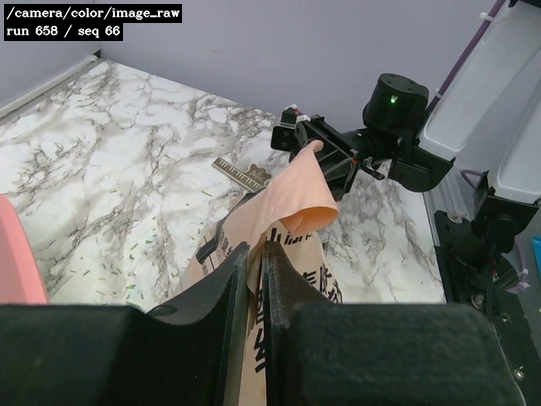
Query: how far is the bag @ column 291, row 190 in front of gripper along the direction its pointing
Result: approx. 1.5 cm
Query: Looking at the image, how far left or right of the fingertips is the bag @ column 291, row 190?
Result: right by 1.5 cm
